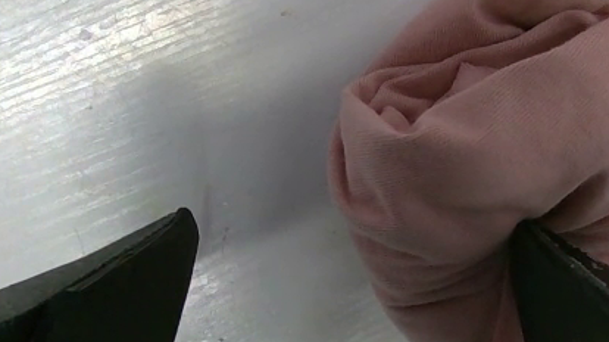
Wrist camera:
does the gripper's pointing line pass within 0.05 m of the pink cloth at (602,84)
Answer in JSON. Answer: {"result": false}
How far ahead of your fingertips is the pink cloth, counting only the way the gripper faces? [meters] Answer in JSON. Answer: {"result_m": 0.014}
